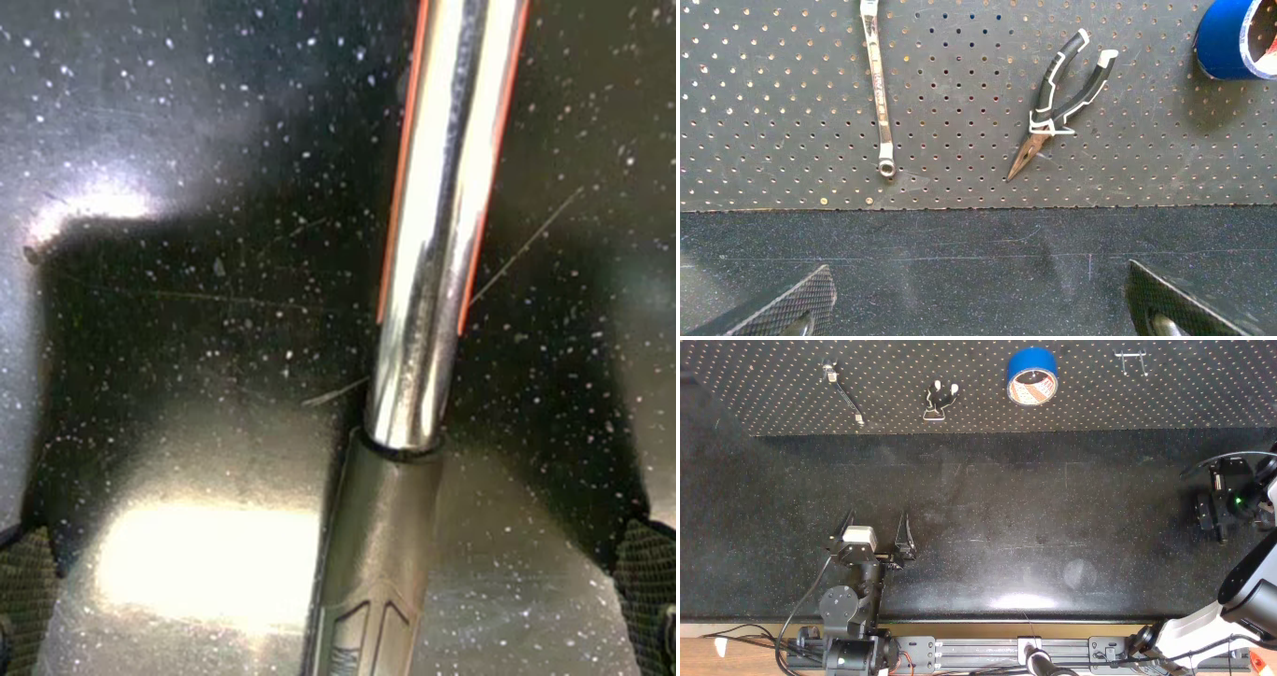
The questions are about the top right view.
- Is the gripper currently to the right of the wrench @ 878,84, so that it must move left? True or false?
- true
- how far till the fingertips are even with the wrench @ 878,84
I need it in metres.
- approximately 0.228 m
